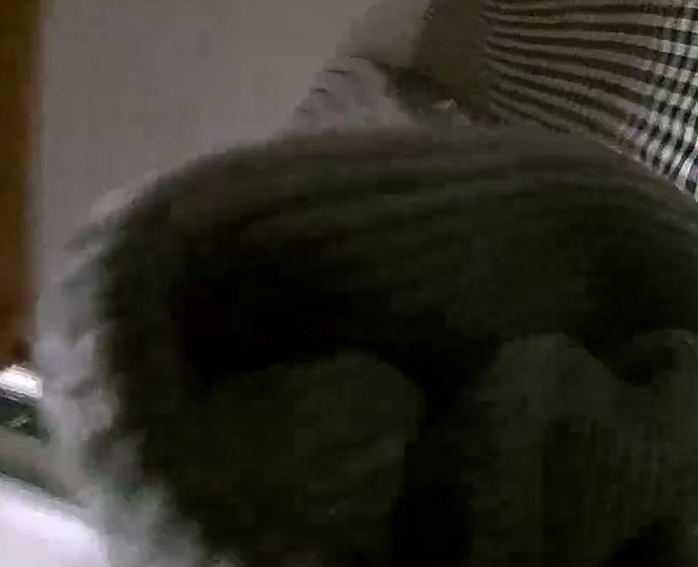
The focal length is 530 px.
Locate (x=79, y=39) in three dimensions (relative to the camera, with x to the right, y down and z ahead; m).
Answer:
(-0.621, -0.595, 1.049)

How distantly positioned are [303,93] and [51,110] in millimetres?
629

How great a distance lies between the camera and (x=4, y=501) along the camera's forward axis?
6.848 feet

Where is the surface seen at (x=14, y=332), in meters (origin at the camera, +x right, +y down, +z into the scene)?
(-0.999, 0.128, 1.365)

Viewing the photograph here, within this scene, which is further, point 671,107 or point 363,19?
point 363,19

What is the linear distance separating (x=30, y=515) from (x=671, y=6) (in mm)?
2839

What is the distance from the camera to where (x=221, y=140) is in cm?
117.4

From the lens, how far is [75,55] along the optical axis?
3.499 feet

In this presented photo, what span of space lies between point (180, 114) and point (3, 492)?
2.145 metres

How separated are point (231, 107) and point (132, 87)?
24.5 cm

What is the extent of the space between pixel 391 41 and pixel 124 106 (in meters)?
0.627

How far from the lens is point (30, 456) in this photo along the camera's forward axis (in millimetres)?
2022

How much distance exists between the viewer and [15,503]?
209.5cm

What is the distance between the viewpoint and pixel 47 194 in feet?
4.008

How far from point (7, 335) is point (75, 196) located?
494mm

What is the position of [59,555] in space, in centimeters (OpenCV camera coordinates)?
(-135.8, 125.9, 199.5)

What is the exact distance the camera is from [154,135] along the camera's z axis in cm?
116.5

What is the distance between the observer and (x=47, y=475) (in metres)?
2.065

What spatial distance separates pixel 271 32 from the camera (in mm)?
1065
